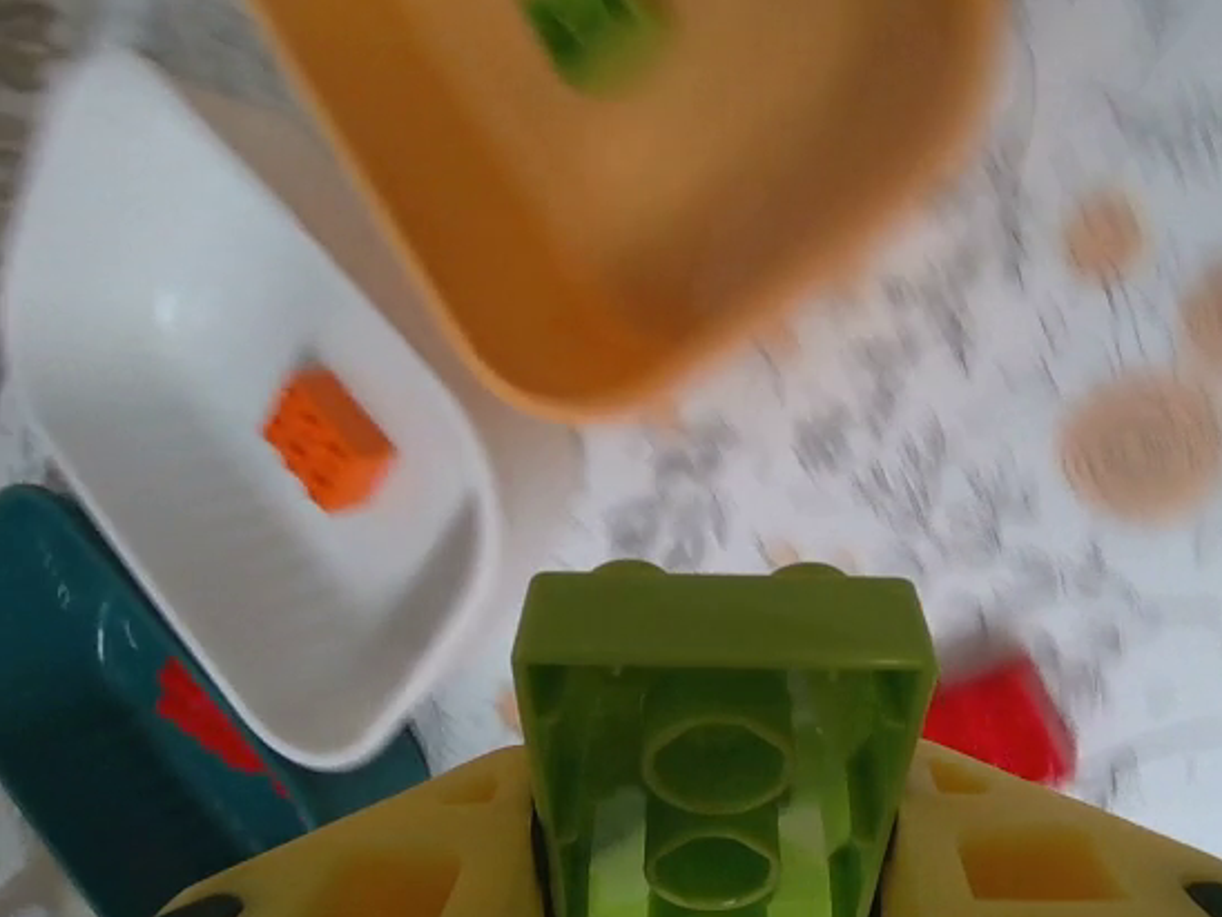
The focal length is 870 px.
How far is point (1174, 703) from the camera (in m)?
0.232
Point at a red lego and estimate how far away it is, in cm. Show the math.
Position in the image: (1000, 717)
Endpoints: (948, 685), (1071, 737)
Size in pixels = √((1071 - 948)² + (737 - 685)²) = 134 px
Physical size ≈ 3.6 cm
Distance from the camera = focal length × physical size / size in pixels = 870 × 3.6 / 134 = 23.4 cm
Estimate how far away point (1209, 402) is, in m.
0.217
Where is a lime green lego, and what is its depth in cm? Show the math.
Position in the image: (723, 721)
Endpoints: (534, 778), (904, 778)
Size in pixels = 904 - 534 = 370 px
Physical size ≈ 3.1 cm
Distance from the camera = focal length × physical size / size in pixels = 870 × 3.1 / 370 = 7.3 cm
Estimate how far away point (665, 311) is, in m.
0.276
